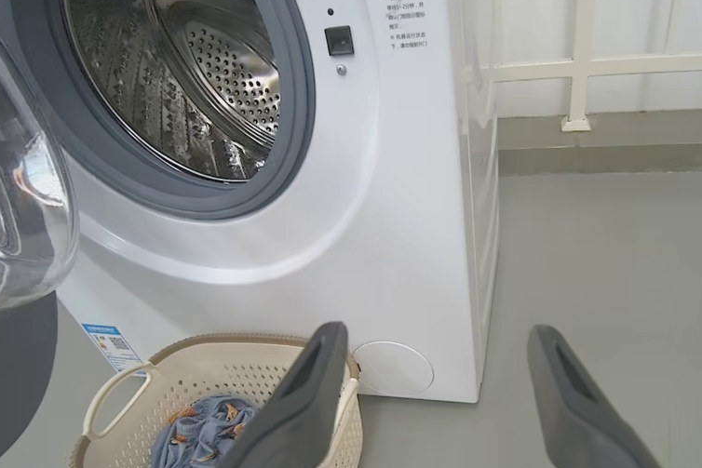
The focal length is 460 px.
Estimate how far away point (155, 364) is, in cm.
55.4
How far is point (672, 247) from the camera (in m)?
0.83
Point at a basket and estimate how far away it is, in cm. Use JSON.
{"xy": [214, 363], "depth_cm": 59.2}
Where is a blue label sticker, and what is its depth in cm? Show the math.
Pixel: (107, 338)
Endpoints: (97, 325), (130, 368)
Size in pixels = sqrt((130 - 97)^2 + (368 - 325)^2) = 54 px
Actual size: about 8.1 cm
Distance from the camera = focal length * actual size / size in pixels = 460 * 8.1 / 54 = 69.0 cm
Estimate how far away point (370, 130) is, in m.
0.40
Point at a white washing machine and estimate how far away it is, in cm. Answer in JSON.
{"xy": [243, 195], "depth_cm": 47.7}
